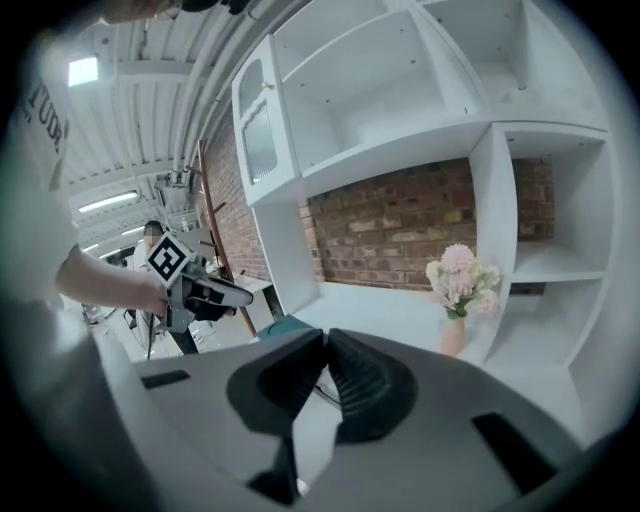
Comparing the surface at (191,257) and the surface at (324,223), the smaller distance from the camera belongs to the surface at (191,257).
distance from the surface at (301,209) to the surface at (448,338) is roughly 82.3 cm
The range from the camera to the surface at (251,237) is 127.8 cm.
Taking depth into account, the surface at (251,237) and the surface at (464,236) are 143.4 cm apart.
